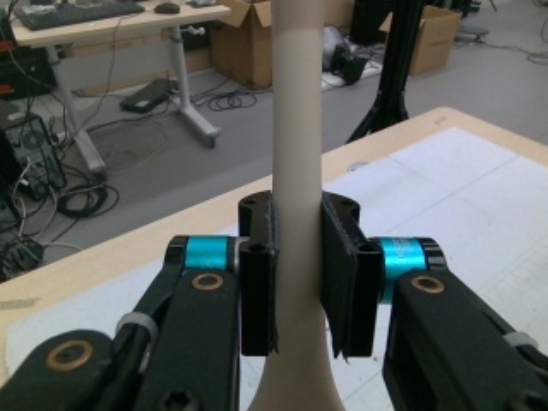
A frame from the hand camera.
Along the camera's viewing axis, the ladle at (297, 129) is four inches out.
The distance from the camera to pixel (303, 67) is four inches.
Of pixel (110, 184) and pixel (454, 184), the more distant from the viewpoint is pixel (110, 184).
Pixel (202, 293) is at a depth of three inches.
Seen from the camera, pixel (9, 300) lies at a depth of sixteen inches.
